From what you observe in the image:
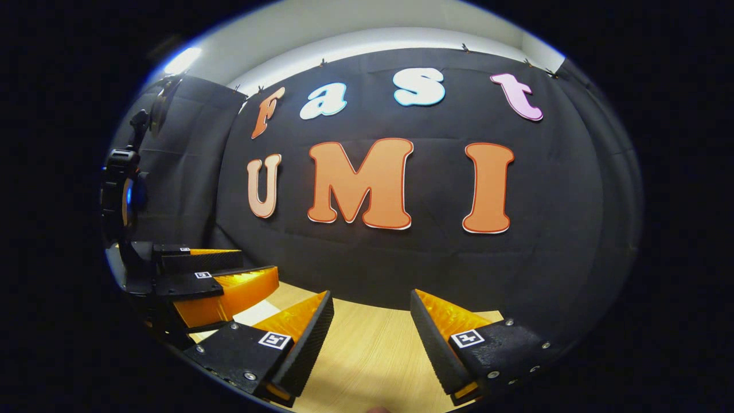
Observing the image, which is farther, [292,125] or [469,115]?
[292,125]

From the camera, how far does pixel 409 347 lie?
1.261ft

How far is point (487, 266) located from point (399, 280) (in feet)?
0.960

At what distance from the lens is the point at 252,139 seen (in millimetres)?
740

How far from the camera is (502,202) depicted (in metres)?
0.439

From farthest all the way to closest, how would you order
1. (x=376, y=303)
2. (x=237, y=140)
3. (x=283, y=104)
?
(x=237, y=140)
(x=283, y=104)
(x=376, y=303)

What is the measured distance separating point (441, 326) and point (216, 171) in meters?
1.256

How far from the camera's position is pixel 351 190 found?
0.568 meters

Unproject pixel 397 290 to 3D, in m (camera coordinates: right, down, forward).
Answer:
(0.092, 0.308, 0.575)

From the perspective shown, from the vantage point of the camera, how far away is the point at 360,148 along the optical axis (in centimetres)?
56.1

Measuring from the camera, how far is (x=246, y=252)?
75.9 cm

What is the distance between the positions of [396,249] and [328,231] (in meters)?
0.235

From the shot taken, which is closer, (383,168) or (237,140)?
(383,168)

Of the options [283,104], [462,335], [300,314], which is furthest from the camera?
[283,104]

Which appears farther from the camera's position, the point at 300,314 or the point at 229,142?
the point at 229,142

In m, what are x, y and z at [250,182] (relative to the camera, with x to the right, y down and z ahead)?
(-0.561, -0.155, 0.723)

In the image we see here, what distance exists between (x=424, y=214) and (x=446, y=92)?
19.08 inches

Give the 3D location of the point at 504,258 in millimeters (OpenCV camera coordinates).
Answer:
(420, 167, 448)

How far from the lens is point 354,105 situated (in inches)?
22.65

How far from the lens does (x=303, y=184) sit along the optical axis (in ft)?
2.069

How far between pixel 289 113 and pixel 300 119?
10.6 cm

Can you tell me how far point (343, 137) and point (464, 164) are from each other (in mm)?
404

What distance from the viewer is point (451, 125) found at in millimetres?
473
